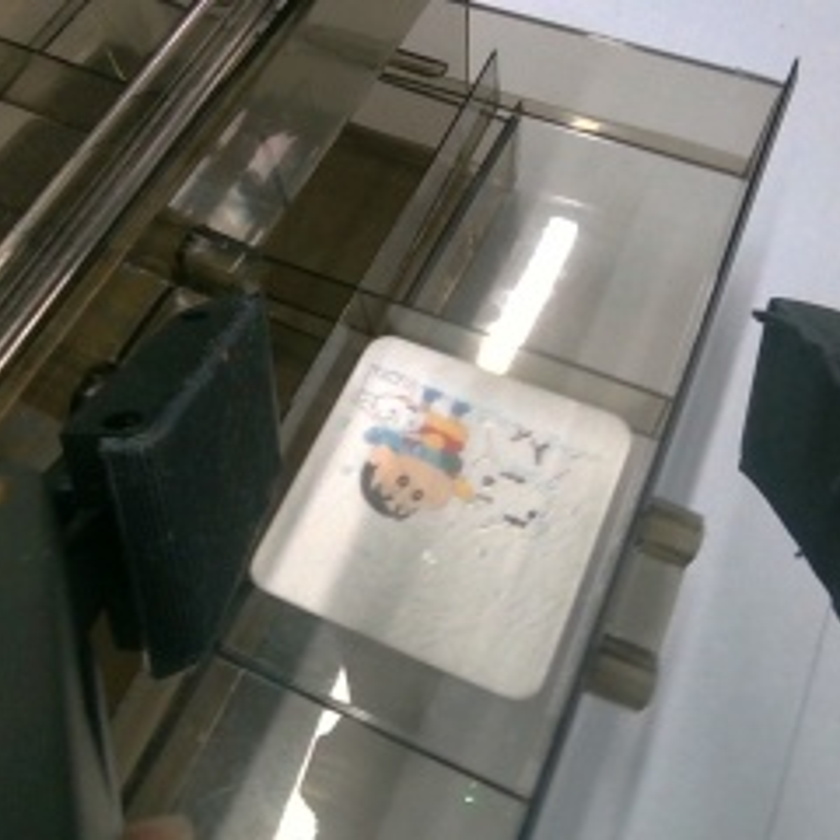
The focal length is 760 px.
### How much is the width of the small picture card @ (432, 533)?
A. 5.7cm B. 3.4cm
A

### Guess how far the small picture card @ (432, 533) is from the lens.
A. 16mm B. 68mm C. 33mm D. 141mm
D

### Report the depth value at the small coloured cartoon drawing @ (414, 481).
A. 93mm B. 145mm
B

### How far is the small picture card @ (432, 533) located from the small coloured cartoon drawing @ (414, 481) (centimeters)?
1.1cm.

